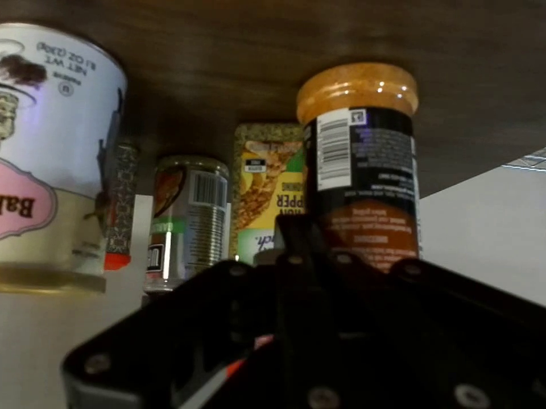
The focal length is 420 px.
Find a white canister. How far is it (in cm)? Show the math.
Pixel: (14, 239)
Opposite edges: (6, 291), (36, 25)
Span in the image = √((36 - 6)² + (291 - 25)²) = 268 px
Physical span ≈ 9.9 cm
Depth = focal length × physical span / span in the image = 420 × 9.9 / 268 = 15.5 cm
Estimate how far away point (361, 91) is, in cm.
17.4
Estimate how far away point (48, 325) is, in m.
0.441
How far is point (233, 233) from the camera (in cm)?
22.3
